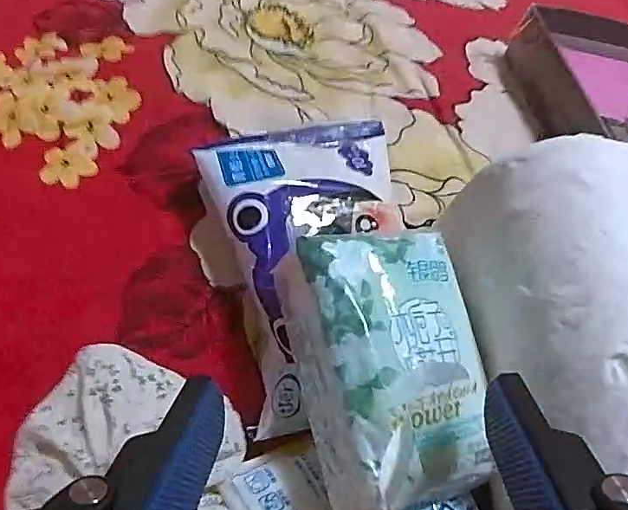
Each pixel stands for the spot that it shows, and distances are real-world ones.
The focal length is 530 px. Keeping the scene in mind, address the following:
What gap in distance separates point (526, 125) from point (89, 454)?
24.5 centimetres

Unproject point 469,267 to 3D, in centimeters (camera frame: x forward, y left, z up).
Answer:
(16.0, -4.8, -0.4)

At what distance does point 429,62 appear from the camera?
0.880ft

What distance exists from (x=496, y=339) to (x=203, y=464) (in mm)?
90

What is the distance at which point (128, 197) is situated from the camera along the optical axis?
19.9cm

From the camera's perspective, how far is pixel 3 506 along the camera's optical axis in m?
0.135

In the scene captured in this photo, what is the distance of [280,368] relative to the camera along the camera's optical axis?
6.21 inches

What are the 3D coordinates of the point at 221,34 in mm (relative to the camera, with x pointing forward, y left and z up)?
(258, 50, 114)

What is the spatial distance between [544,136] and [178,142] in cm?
18.2

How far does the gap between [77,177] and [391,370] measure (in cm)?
14.7

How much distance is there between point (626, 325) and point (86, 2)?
0.301m

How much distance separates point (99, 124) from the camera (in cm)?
21.4

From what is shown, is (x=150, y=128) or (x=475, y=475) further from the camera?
(x=150, y=128)

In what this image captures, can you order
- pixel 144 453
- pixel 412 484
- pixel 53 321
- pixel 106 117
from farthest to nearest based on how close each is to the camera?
pixel 106 117, pixel 53 321, pixel 412 484, pixel 144 453

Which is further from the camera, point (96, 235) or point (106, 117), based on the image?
point (106, 117)

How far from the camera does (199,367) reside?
170 mm

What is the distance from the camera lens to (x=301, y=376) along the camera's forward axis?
0.456 feet

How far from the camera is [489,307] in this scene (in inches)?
5.94

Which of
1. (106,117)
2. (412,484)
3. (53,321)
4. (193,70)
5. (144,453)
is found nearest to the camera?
(144,453)

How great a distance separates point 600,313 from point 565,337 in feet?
0.038

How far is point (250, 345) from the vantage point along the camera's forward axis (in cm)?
17.6

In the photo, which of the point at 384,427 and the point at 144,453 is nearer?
the point at 144,453

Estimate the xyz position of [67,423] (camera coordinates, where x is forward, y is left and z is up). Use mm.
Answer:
(136, 71, -48)
